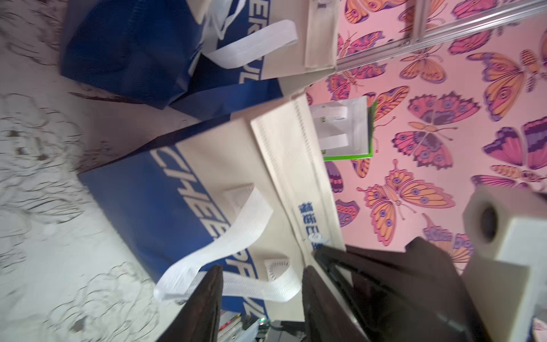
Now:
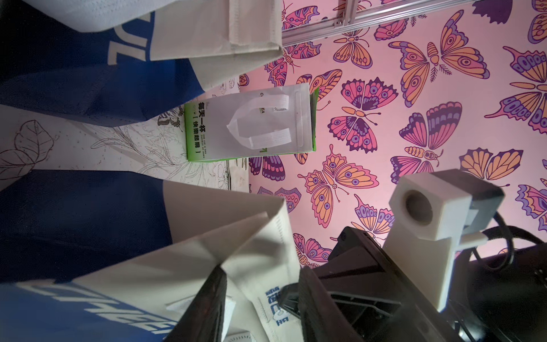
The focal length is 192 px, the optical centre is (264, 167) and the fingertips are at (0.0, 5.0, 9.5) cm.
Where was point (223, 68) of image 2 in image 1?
[298, 81]
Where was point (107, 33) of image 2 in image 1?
[239, 68]
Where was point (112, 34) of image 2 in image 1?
[241, 68]
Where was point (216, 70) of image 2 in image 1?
[294, 83]
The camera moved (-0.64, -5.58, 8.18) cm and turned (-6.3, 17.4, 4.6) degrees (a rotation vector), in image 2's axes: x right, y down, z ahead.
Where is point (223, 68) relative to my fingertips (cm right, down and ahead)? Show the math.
In image 1: (298, 81)
Lens distortion: small, but non-square pixels can throw off triangulation
Estimated depth ≈ 14.5 cm
Right of the camera ≈ -3.1 cm
Down from the camera ≈ -7.0 cm
From the fingertips = (right, down, depth) − fingertips = (-3.1, -7.0, 14.5) − (0.0, 5.0, 9.5) = (-3.1, -12.0, 5.0) cm
Is that point where the fingertips would close? no
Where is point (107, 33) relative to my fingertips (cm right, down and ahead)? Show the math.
In image 1: (239, 68)
Lens distortion: small
Corrected for the turn = (239, 68) rotated by (6.3, -17.4, -4.6) degrees = (160, 32)
Disparity in x = 160 − 107 = 53 px
Pixels from centre = 160 − 264 = -104 px
Depth = (focal length × move right − pixels from centre × move ahead) / disparity = (192 × (-0.64) − (-104) × 8.18) / 53 = (-122.88 − (-850.72)) / 53 = 727.84 / 53 = 13.7 cm
Right of the camera ≈ -11.2 cm
Down from the camera ≈ -9.0 cm
From the fingertips = (right, down, depth) − fingertips = (-11.2, -9.0, 13.7) − (0.0, 5.0, 9.5) = (-11.2, -14.0, 4.2) cm
Is that point where the fingertips would close? no
